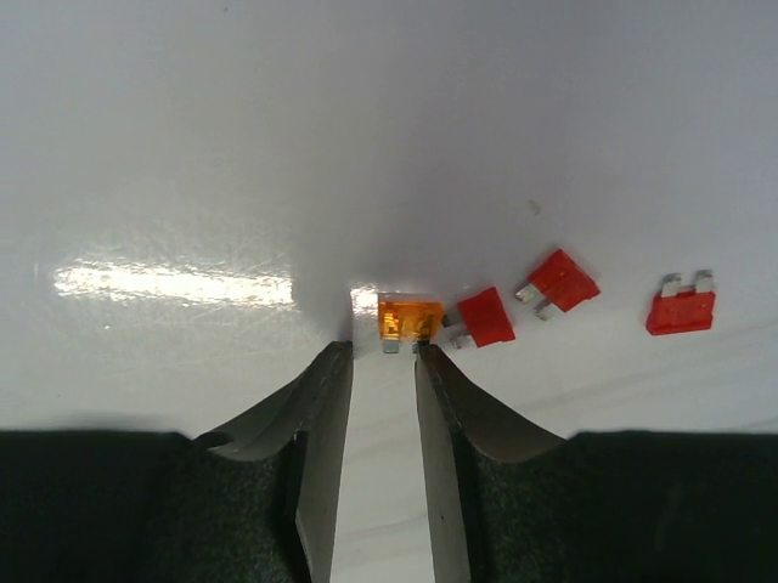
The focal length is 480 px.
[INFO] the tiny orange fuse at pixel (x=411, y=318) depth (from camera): 144 millimeters
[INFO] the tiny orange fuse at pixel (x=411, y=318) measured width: 19 millimeters
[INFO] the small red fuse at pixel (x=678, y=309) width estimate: 18 millimeters
